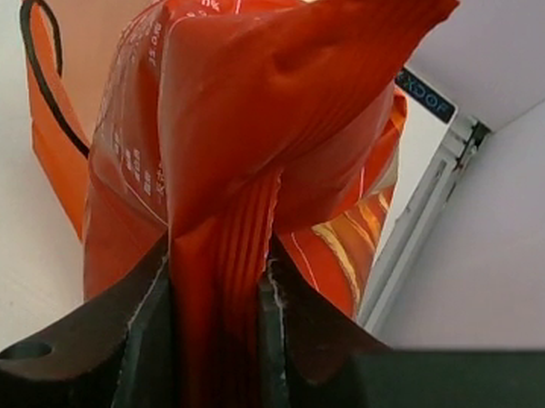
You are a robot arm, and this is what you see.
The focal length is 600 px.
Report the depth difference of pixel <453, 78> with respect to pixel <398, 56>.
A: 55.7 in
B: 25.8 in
B

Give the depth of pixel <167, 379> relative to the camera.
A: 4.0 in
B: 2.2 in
A

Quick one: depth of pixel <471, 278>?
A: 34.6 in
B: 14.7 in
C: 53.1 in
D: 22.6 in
D

